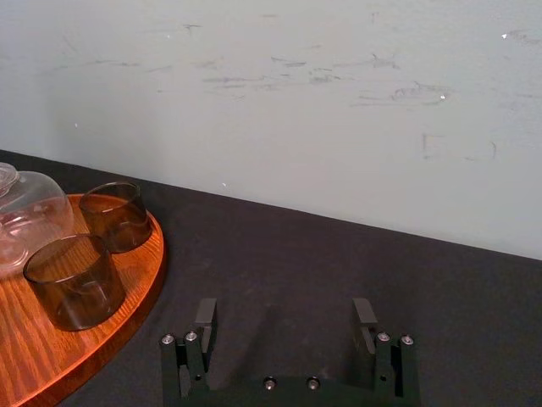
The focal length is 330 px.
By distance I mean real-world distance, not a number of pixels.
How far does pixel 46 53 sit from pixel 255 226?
44.1 centimetres

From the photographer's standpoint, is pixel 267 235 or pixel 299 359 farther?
pixel 267 235

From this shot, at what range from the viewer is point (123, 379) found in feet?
0.832

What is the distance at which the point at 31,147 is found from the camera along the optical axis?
669 mm

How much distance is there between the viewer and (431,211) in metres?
0.378

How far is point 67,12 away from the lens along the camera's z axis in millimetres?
463

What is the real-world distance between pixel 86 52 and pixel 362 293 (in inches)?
19.70

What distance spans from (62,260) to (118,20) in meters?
0.316

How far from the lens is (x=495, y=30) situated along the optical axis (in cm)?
28.1

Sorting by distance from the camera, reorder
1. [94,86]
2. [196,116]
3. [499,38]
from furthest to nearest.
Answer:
[94,86]
[196,116]
[499,38]

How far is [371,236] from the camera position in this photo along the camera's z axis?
390mm

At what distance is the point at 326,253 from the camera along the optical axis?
36.8 centimetres

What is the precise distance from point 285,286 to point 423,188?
0.189 m

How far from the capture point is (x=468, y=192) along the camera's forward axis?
13.87 inches

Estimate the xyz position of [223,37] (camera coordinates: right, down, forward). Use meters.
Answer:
(-0.057, -0.197, 0.382)

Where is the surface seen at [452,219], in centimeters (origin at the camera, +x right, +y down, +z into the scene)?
(20.2, 1.2, 37.2)

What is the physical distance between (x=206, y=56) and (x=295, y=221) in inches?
9.06

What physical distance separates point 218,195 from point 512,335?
37.4 cm

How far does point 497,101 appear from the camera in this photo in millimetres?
304

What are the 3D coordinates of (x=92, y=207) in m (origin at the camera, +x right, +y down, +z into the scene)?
(-0.209, -0.002, 0.385)

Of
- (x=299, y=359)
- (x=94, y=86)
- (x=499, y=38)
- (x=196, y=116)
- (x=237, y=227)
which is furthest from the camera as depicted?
(x=94, y=86)

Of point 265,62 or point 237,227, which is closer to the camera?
point 265,62

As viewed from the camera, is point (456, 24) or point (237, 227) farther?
point (237, 227)
